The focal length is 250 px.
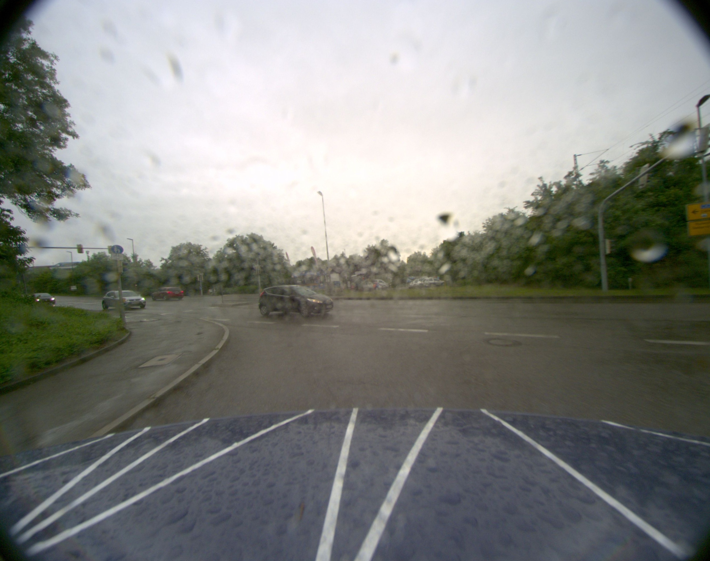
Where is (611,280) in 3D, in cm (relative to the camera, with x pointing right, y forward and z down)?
(1638, 1603, -16)

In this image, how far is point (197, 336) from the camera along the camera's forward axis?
7.94m

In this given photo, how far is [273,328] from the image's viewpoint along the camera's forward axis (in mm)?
9481

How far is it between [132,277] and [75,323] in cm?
4716

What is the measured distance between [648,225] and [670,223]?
6.73ft

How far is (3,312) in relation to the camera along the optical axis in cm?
695

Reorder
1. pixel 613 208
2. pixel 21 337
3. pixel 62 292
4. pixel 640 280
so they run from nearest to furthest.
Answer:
pixel 21 337 → pixel 640 280 → pixel 613 208 → pixel 62 292

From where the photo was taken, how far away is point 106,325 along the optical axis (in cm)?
822

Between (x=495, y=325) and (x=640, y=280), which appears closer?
(x=495, y=325)

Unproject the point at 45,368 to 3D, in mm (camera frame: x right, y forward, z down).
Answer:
(-5889, 4724, 1617)

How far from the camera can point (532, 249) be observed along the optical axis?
20585 millimetres

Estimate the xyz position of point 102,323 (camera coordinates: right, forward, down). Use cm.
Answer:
(-898, 882, 141)

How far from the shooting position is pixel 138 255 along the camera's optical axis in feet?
37.7

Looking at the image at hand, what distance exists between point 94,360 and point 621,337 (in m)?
12.6

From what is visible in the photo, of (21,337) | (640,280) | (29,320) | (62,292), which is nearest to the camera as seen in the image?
(21,337)

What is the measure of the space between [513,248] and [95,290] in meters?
76.8

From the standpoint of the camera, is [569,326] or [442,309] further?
[442,309]

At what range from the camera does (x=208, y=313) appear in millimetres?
15430

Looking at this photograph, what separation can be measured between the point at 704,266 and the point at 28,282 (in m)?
43.4

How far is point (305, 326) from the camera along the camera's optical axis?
944 cm

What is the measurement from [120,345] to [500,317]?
12.7 meters

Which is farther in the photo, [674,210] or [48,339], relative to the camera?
[674,210]

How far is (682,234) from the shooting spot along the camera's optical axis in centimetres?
1616
